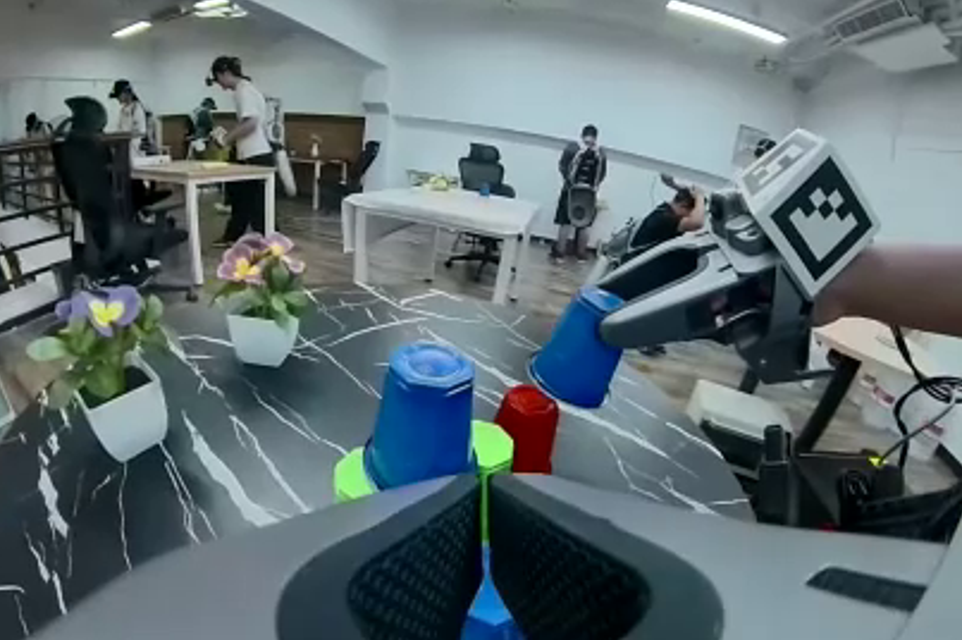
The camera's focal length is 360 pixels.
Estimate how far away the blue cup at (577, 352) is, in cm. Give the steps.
Real size ~ 8.7 cm
Edge pixels: (561, 399), (600, 289)
Size in the image = sqrt((600 - 561)**2 + (399 - 289)**2) = 117 px
Depth = focal length * real size / size in the image = 360 * 8.7 / 117 = 26.8 cm
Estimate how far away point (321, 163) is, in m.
4.843
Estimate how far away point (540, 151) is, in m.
4.382
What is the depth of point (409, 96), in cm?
452.2
